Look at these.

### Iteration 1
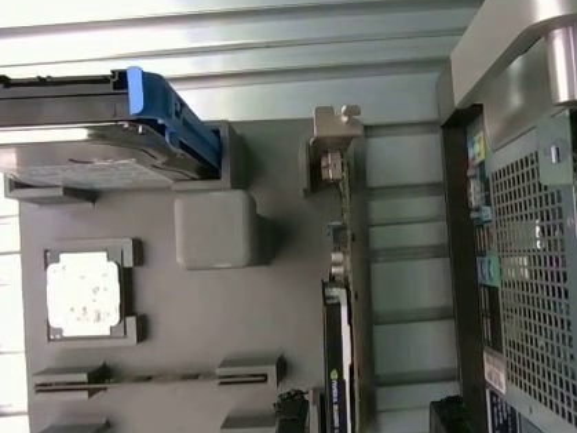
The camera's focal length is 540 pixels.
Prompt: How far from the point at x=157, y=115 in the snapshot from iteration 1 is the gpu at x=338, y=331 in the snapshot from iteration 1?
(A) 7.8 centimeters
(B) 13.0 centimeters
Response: B


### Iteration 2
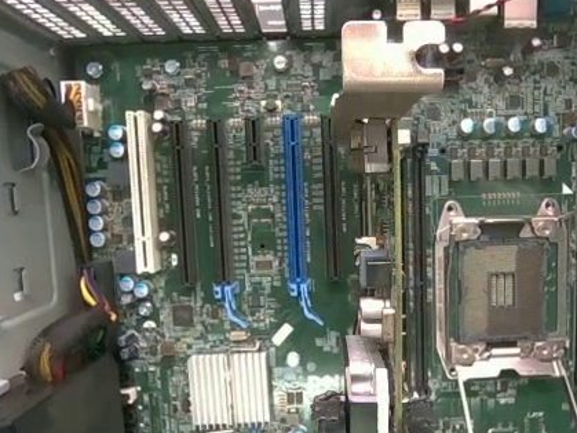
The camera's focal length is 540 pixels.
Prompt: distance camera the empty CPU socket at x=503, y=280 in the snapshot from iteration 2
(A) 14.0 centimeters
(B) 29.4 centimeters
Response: B

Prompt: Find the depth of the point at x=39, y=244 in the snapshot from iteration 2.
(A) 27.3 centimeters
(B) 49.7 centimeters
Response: A

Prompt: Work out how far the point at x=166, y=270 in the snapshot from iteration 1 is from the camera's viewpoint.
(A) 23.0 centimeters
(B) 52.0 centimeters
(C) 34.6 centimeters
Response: C

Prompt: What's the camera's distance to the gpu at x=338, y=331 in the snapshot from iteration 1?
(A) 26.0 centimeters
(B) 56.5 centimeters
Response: A

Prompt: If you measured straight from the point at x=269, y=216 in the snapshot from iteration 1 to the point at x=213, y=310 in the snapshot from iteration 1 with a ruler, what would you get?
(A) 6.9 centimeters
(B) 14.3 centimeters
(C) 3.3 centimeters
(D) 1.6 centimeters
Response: A

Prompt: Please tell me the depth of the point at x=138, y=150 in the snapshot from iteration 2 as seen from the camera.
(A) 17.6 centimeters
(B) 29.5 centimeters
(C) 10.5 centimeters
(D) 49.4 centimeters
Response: B

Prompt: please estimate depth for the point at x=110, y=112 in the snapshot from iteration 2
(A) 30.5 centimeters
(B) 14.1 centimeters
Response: A

